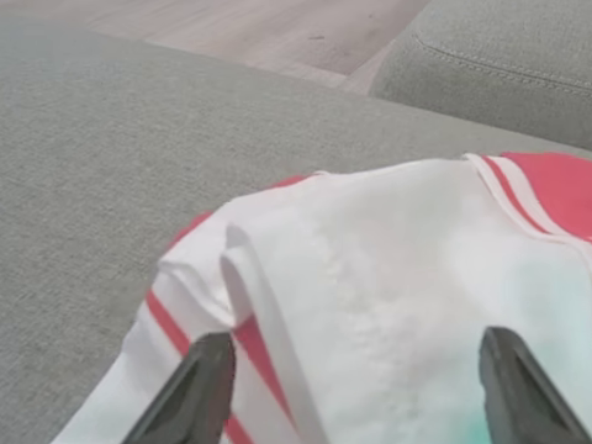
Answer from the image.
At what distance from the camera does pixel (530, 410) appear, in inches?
3.2 in

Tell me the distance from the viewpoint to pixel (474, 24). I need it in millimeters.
526 mm

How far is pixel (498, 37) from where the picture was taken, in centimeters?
50.8 cm

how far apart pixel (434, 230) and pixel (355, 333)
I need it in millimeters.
48 mm

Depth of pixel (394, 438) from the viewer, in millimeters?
97 mm

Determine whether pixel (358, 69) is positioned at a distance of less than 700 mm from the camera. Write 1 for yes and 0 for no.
0

